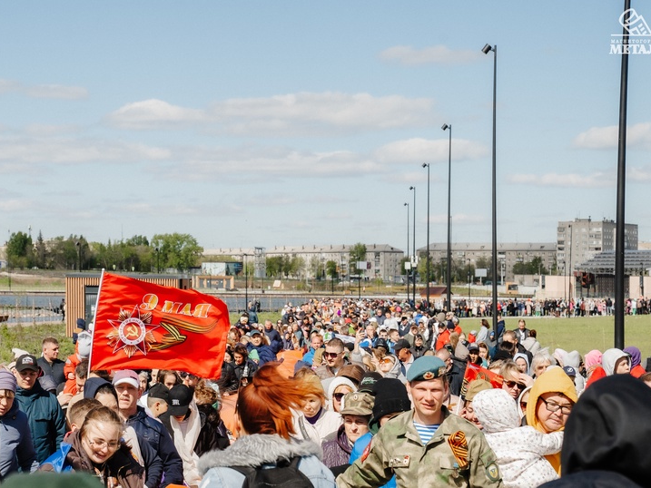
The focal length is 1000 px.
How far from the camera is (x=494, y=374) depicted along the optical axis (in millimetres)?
11003

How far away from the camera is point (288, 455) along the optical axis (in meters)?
4.04

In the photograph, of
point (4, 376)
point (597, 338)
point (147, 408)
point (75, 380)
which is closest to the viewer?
point (4, 376)

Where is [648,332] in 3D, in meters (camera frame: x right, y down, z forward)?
(15.61, 4.28, 48.31)

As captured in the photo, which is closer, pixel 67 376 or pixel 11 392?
pixel 11 392

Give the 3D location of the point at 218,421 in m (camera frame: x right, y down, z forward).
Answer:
(-0.93, 1.54, 8.61)

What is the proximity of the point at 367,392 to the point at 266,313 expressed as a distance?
66.7 meters

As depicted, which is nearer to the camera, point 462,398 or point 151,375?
point 462,398

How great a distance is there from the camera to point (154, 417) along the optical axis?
839 centimetres

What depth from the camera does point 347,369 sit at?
974cm

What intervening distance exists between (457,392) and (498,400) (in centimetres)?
853

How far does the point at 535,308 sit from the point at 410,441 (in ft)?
245

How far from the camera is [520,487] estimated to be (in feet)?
17.6

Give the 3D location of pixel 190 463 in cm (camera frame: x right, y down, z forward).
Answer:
(-111, 181, 817)

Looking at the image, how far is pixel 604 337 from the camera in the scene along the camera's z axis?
42761 mm

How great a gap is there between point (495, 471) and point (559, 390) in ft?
4.05

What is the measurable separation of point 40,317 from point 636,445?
237ft

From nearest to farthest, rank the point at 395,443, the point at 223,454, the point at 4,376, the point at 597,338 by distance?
the point at 223,454, the point at 395,443, the point at 4,376, the point at 597,338

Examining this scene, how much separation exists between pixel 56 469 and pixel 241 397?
2.25m

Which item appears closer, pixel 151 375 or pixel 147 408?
pixel 147 408

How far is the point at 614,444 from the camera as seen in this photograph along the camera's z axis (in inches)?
92.0

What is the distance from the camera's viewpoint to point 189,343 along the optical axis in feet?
35.1

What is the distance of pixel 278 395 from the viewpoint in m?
4.31
